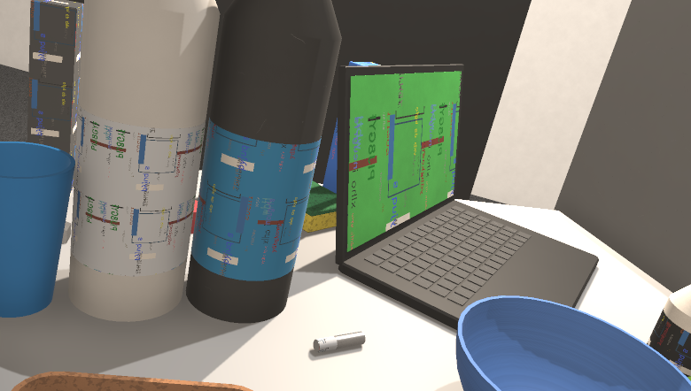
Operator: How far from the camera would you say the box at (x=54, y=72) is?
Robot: ~546 millimetres
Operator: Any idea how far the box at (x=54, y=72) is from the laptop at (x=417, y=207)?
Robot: ~428 millimetres
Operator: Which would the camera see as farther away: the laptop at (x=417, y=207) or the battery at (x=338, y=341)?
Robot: the laptop
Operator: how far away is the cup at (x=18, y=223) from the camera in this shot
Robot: ~386 millimetres
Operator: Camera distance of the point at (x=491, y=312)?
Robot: ~461 millimetres
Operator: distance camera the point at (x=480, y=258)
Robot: ~665 millimetres
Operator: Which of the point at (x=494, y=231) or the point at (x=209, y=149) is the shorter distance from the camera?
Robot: the point at (x=209, y=149)
